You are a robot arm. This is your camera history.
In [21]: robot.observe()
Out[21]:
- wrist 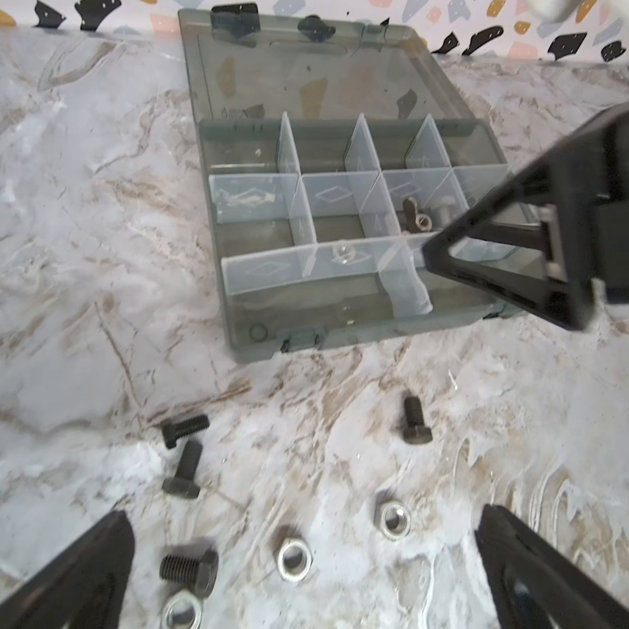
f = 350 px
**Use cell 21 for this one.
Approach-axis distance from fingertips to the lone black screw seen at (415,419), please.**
Approx. 160 mm.

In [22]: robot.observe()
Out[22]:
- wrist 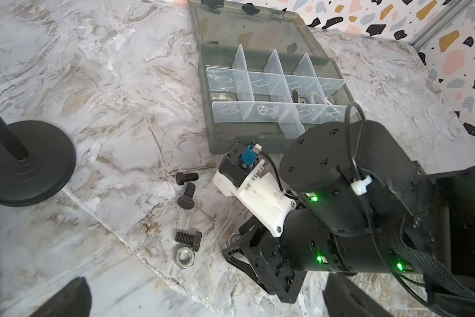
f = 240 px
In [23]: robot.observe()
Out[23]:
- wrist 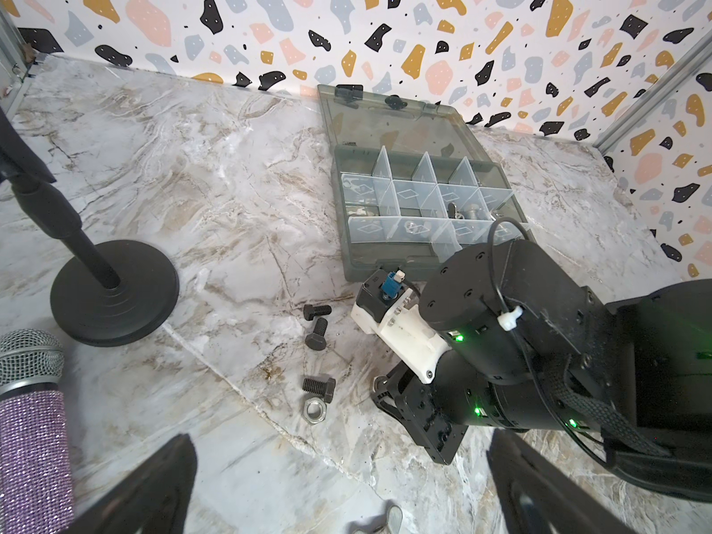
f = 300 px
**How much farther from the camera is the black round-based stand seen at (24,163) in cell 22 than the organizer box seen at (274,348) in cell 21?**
60 mm.

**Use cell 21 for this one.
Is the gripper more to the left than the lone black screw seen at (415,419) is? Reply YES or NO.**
YES.

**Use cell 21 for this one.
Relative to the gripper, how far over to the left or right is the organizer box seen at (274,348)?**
23 mm to the left.

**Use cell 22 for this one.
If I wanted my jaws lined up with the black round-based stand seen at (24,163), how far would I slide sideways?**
236 mm to the left.

